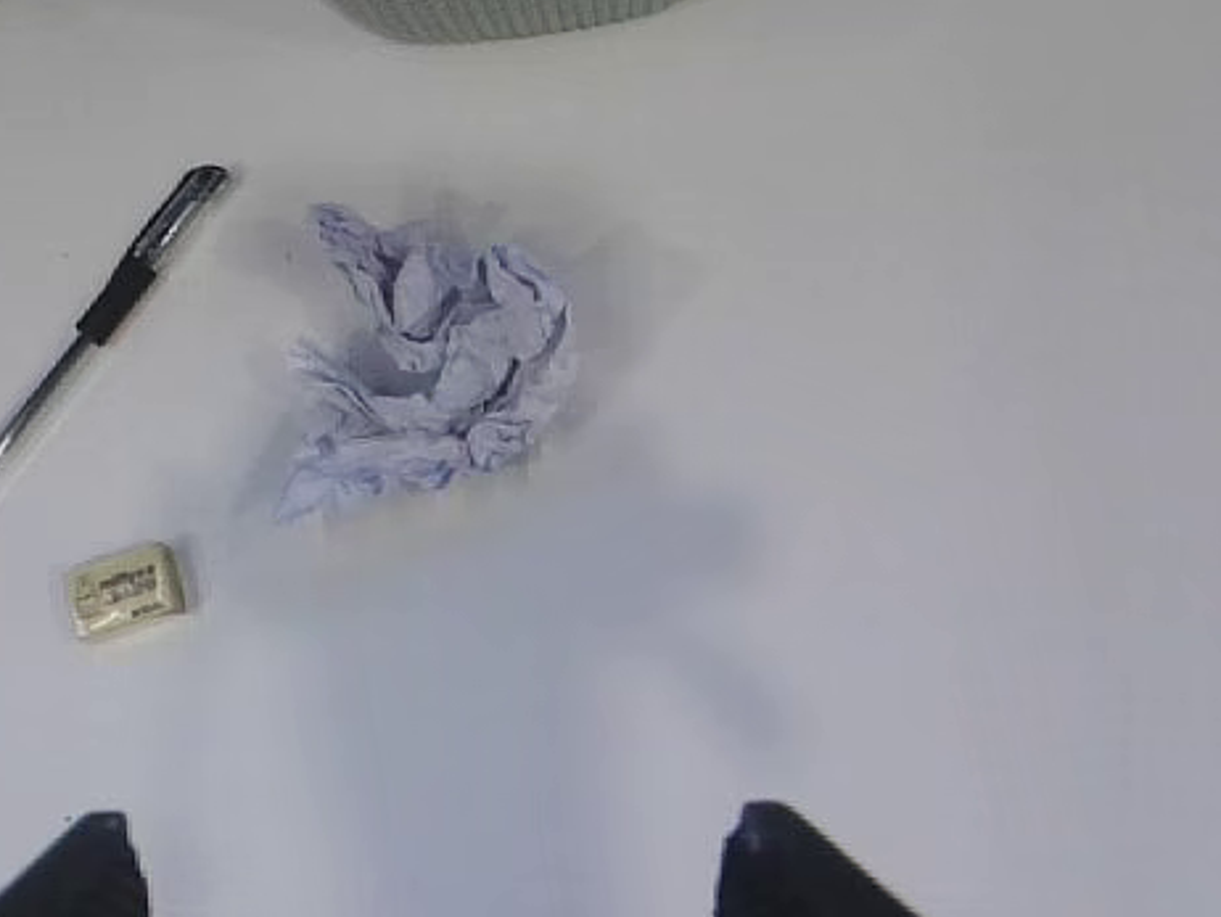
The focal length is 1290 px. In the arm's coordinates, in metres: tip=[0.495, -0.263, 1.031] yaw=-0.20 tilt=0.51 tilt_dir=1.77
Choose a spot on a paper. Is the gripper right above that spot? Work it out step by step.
Paper: at (429, 360)
Where the gripper would land: (592, 700)
Offset right in the picture ≈ -0.044 m
Offset up in the picture ≈ 0.097 m
Picture right, in the arm's axes = (cos(yaw), sin(yaw)) = (cos(-0.20), sin(-0.20)) = (0.980, -0.199)
Picture up, in the arm's axes = (-sin(yaw), cos(yaw)) = (0.199, 0.980)
Move = offset right × picture right + offset up × picture up = -0.044 × (0.980, -0.199) + 0.097 × (0.199, 0.980) = (-0.024, 0.104) m
New position = tip + move = (0.495, -0.263) + (-0.024, 0.104) = (0.471, -0.159) m
Length of the move = √((-0.024)² + 0.104²) = 0.107 m
Lined up (within 0.02 m)? 0.107 ≥ 0.02, so no
